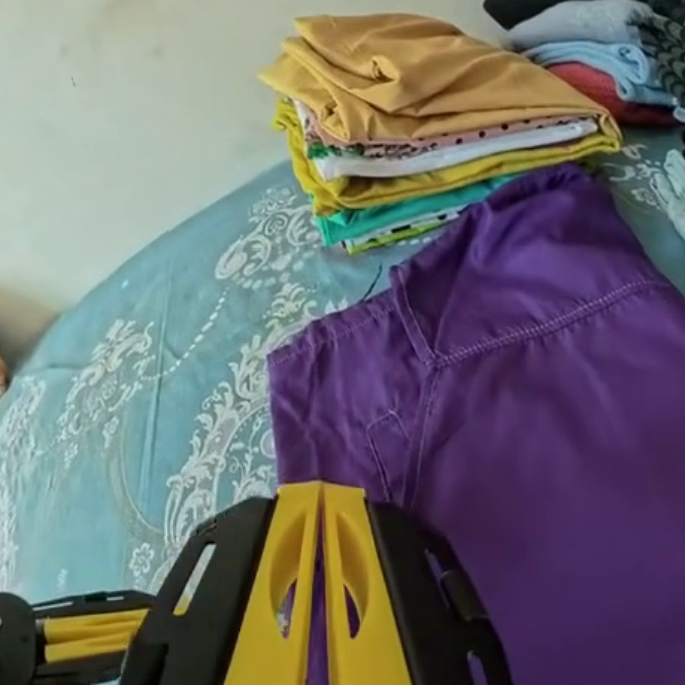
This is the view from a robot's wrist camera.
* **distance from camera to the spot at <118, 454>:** 414 millimetres.
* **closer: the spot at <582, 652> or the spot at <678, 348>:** The spot at <582, 652>.
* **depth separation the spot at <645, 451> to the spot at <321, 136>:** 134 millimetres.
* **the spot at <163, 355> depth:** 492 millimetres.
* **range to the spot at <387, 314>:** 326 millimetres.
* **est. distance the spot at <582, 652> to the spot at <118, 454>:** 459 millimetres.
